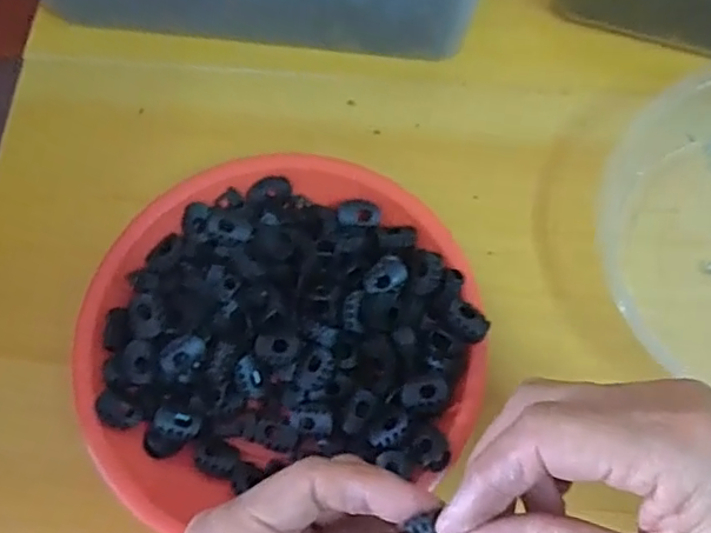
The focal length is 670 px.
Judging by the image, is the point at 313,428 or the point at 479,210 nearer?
the point at 313,428

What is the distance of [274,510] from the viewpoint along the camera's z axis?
231mm

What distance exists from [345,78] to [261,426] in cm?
20.4

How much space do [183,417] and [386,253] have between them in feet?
0.42

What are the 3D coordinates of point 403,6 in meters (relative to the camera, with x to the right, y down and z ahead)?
(0.025, -0.138, 0.358)

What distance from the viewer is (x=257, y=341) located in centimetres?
32.7

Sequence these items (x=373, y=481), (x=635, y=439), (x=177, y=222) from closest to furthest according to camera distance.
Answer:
(x=635, y=439)
(x=373, y=481)
(x=177, y=222)

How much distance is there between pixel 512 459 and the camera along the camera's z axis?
198 millimetres

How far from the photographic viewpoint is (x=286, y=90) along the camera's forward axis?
40.0 cm

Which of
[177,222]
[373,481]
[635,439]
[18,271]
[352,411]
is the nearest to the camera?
[635,439]

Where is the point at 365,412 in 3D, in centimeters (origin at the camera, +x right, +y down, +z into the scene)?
(0.5, 7.0, 31.9)

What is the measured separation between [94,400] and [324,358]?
4.42 inches

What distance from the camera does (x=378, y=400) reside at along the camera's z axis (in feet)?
1.05

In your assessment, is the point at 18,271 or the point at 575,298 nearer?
the point at 575,298

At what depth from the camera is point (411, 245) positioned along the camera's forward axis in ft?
1.12

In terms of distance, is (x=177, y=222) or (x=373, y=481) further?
(x=177, y=222)

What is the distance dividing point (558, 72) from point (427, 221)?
0.13 meters

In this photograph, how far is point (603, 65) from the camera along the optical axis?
1.288 feet

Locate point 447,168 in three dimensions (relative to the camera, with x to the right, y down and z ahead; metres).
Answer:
(0.052, -0.055, 0.379)

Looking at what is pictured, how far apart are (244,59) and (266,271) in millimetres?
154

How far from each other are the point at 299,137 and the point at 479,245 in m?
0.12

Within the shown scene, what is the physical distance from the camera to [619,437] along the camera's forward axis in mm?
185

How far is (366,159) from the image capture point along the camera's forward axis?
386mm
